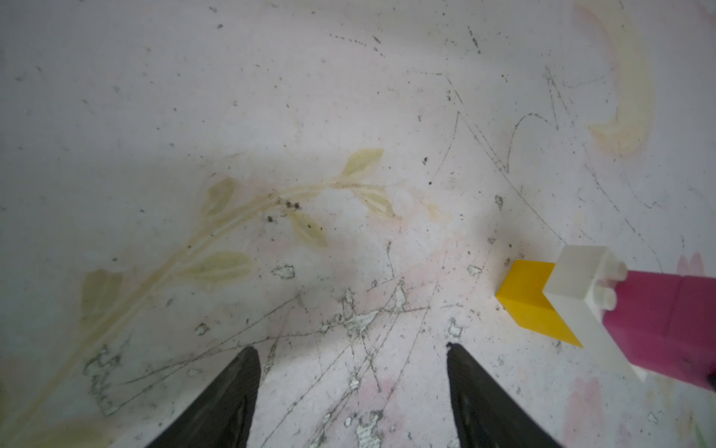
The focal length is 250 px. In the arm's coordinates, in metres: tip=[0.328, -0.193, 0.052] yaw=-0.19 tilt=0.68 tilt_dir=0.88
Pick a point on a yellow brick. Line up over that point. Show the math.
Yellow brick: pixel (520, 296)
Where the gripper would land: (327, 331)
Error right in the image ≈ 0.118 m
Error up in the image ≈ 0.011 m
Image right, in the arm's axes = (cos(yaw), sin(yaw)) = (cos(-0.19), sin(-0.19)) = (0.982, -0.189)
Image up, in the arm's axes = (-sin(yaw), cos(yaw)) = (0.189, 0.982)
Move = error right × image right + error up × image up = 0.118 × (0.982, -0.189) + 0.011 × (0.189, 0.982) = (0.118, -0.011) m
New position = tip + move = (0.328, -0.193) + (0.118, -0.011) = (0.446, -0.204) m
Distance to move = √(0.118² + (-0.011)²) = 0.119 m
Lined up before the move (within 0.02 m)? 0.119 ≥ 0.02, so no
